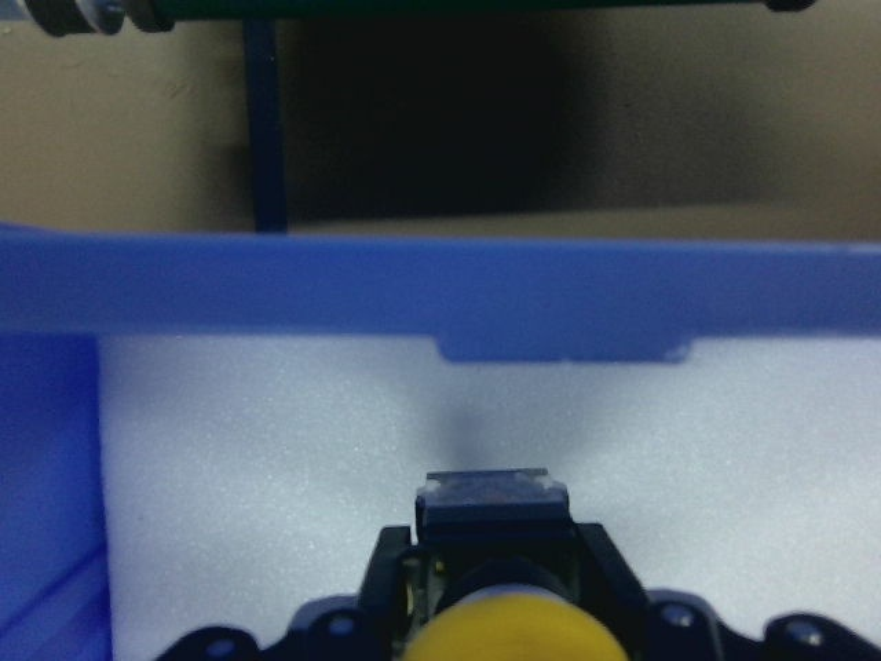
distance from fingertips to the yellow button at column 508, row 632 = 2in.
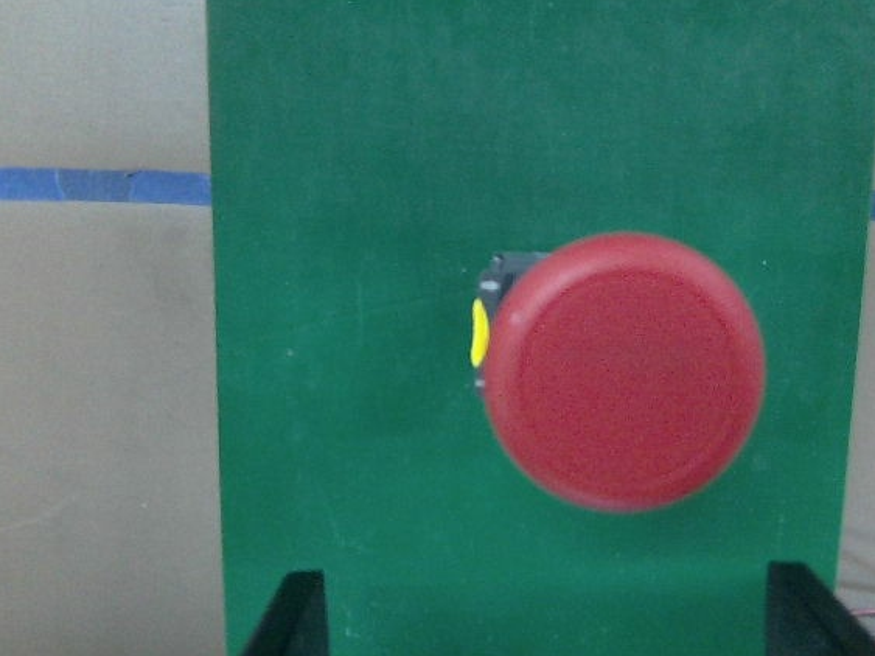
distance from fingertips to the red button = 2in.
